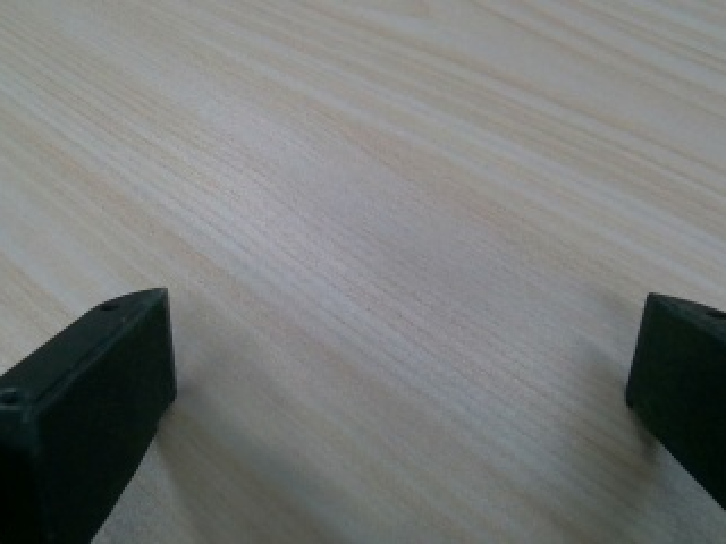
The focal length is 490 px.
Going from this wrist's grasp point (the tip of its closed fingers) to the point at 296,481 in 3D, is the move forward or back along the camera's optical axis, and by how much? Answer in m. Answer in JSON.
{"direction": "back", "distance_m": 0.021}

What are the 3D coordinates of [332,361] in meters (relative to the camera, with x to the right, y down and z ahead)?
(-0.006, 0.019, 0.102)

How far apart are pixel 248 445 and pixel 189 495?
13 mm

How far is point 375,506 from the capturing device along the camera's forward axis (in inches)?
3.52

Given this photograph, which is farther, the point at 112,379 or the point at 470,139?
the point at 470,139

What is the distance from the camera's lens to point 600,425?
0.097 m

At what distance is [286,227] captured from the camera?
11.7cm

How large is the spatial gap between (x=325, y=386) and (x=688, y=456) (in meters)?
0.062

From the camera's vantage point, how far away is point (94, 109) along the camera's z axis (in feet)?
0.435

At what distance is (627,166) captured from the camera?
0.127 meters

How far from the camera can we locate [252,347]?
103 mm

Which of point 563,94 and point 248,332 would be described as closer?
point 248,332

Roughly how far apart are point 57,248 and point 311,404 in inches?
2.77

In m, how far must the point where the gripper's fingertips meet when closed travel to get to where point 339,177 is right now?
0.034

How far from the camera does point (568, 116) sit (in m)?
0.135

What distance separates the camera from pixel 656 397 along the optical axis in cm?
8.0

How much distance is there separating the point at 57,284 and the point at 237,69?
3.01 inches

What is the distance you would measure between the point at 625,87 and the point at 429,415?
110mm

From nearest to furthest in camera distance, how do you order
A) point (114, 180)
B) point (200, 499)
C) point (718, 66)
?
1. point (200, 499)
2. point (114, 180)
3. point (718, 66)

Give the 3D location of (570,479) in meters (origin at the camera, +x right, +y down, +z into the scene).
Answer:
(0.039, 0.039, 0.092)

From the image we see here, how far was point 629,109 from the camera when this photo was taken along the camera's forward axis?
0.136 metres

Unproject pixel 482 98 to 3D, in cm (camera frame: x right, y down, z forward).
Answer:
(3.3, -4.8, 13.7)

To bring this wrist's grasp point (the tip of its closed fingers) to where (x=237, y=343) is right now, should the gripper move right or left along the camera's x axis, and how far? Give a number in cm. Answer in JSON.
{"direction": "left", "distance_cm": 3.3}

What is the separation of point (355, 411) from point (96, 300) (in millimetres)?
62

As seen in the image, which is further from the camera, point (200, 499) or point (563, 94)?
point (563, 94)

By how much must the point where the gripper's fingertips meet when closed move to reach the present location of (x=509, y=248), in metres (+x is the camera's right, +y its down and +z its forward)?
(0.028, -0.012, 0.003)

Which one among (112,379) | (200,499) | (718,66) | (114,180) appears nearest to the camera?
(112,379)
